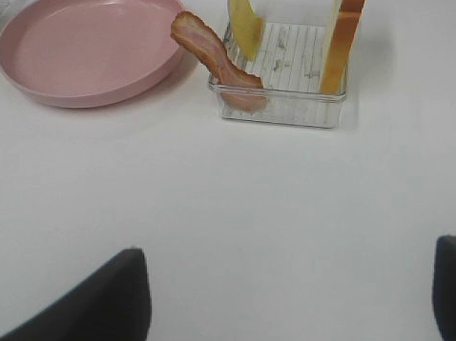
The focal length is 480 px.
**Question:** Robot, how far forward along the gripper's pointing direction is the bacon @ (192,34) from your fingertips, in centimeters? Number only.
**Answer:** 35.7

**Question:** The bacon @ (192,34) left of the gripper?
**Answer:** Yes

